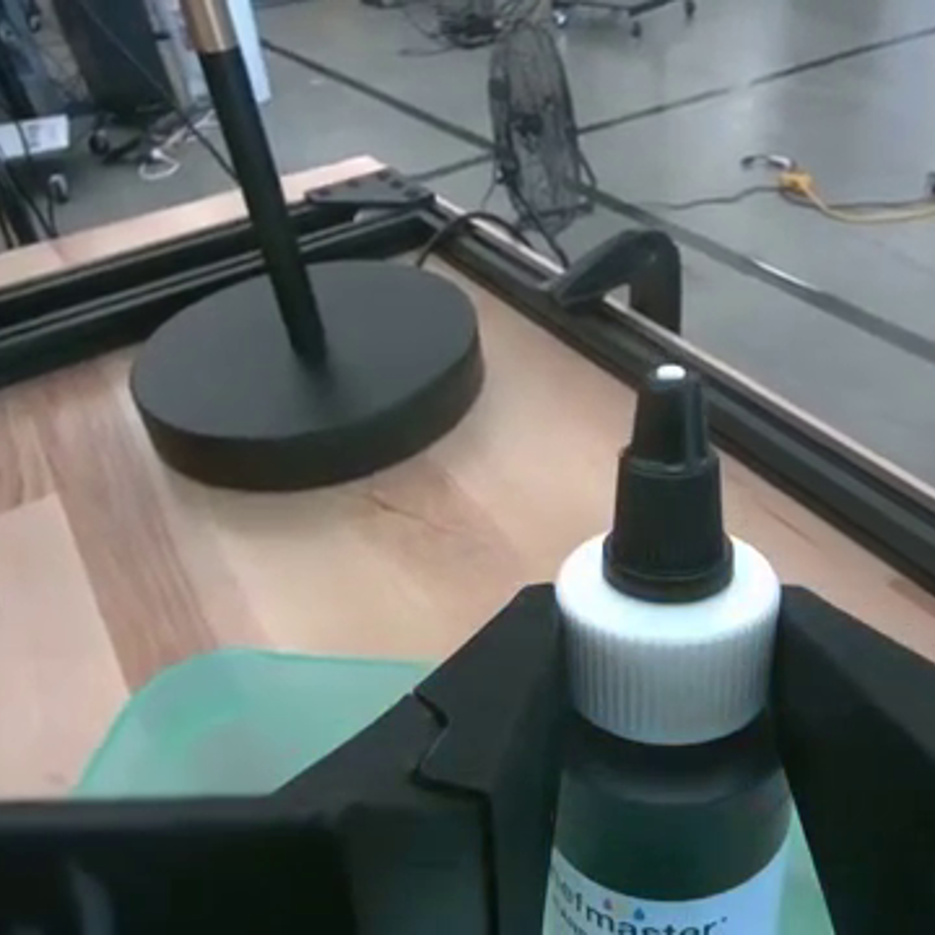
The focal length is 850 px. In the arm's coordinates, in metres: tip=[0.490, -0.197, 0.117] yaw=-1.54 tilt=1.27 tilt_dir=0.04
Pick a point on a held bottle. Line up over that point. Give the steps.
Held bottle: pixel (666, 702)
Where the gripper would land: (665, 616)
Error right in the image ≈ -0.001 m
Error up in the image ≈ -0.016 m
Image right, in the arm's axes = (cos(yaw), sin(yaw)) = (cos(-1.54), sin(-1.54)) = (0.031, -1.000)
Image up, in the arm's axes = (-sin(yaw), cos(yaw)) = (1.000, 0.031)
Move = error right * image right + error up * image up = -0.001 * (0.031, -1.000) + (-0.016) * (1.000, 0.031) = (-0.016, 0.001) m
Target = tip + move = (0.490, -0.197) + (-0.016, 0.001) = (0.474, -0.196) m
Distance to move = sqrt((-0.016)^2 + 0.001^2) = 0.016 m
Lined up to begin with (within 0.02 m)? 0.016 < 0.02, so yes
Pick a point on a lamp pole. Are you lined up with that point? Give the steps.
Lamp pole: pixel (258, 167)
Where the gripper would land: (665, 616)
Error right in the image ≈ -0.137 m
Error up in the image ≈ 0.253 m
Image right, in the arm's axes = (cos(yaw), sin(yaw)) = (cos(-1.54), sin(-1.54)) = (0.031, -1.000)
Image up, in the arm's axes = (-sin(yaw), cos(yaw)) = (1.000, 0.031)
Move = error right * image right + error up * image up = -0.137 * (0.031, -1.000) + 0.253 * (1.000, 0.031) = (0.249, 0.145) m
Target = tip + move = (0.490, -0.197) + (0.249, 0.145) = (0.739, -0.052) m
Distance to move = sqrt(0.249^2 + 0.145^2) = 0.288 m
Lined up (within 0.02 m)? 0.288 >= 0.02, so no
